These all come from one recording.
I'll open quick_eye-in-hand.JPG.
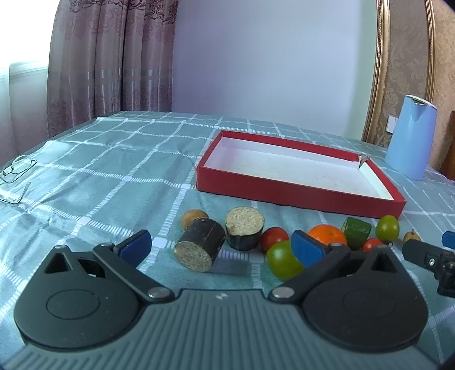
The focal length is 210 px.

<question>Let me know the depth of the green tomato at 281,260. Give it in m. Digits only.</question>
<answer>0.151</answer>
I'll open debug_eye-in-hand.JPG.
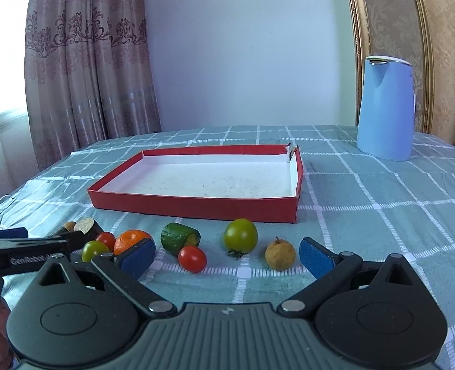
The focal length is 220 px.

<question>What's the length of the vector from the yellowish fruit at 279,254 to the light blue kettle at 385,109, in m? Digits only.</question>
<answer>0.415</answer>
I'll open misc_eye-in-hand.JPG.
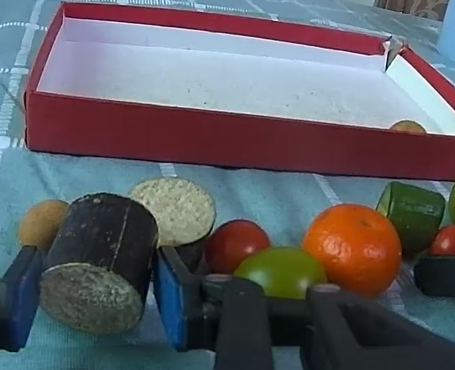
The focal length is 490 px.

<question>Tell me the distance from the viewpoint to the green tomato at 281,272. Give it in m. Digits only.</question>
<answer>0.167</answer>
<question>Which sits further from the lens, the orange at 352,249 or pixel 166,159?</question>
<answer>pixel 166,159</answer>
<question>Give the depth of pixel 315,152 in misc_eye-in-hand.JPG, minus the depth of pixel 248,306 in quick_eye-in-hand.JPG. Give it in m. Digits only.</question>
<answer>0.216</answer>
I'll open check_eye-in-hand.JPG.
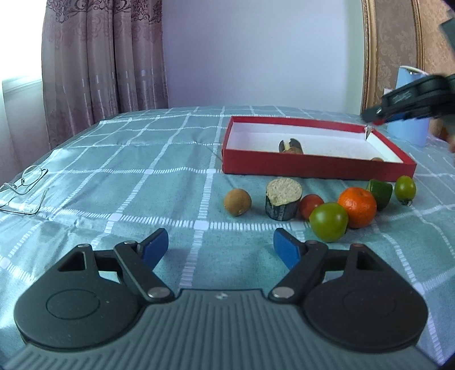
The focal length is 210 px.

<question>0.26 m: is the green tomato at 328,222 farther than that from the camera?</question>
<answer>no</answer>
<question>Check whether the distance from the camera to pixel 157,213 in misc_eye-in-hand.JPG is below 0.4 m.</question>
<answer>yes</answer>
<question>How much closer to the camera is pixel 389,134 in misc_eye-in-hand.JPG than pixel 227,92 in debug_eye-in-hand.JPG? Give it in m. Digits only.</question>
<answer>0.926</answer>
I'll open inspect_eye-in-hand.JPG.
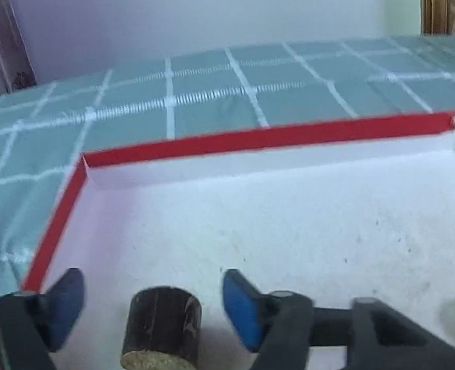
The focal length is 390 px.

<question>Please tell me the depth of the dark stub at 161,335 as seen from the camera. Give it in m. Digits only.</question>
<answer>0.140</answer>
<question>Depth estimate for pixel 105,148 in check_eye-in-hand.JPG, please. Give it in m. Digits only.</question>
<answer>0.374</answer>
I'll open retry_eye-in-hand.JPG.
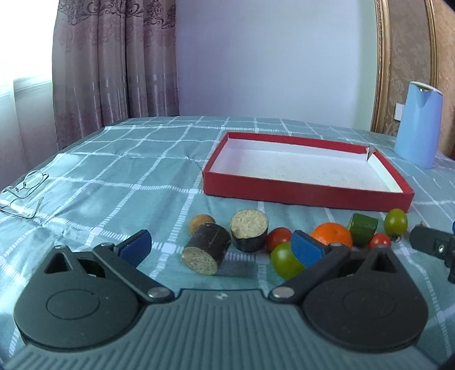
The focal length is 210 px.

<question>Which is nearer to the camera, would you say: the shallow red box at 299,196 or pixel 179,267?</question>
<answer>pixel 179,267</answer>
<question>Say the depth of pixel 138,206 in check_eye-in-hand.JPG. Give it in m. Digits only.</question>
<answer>0.216</answer>
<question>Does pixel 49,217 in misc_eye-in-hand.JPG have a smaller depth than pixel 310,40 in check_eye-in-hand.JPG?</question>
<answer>yes</answer>
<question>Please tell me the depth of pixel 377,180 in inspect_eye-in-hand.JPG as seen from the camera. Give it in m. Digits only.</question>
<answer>0.269</answer>
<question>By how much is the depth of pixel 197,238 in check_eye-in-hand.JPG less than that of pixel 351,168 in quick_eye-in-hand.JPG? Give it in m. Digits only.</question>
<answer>0.219</answer>
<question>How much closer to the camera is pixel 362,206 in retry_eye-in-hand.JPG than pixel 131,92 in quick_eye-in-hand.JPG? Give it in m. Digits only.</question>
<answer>0.728</answer>
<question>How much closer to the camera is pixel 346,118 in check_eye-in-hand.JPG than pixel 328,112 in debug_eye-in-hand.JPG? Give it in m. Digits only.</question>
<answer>0.429</answer>
